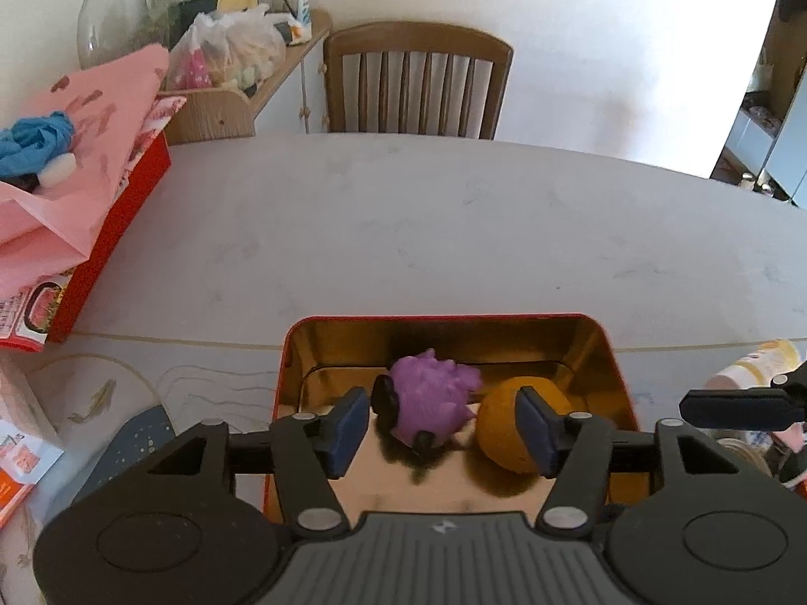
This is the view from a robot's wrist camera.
open gripper how much for the purple spiky toy (inches)? Digits only.

2.1

How far would I have to move to get from the wooden chair @ x=419, y=37 to the red box @ x=112, y=225 in a straight line (inches)? Digits only.

32.1

How much distance separates the camera from the purple spiky toy (inches)? Digits only.

8.2

For this photo, is the red box or the cluttered shelf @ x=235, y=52 closer to the camera?

red box

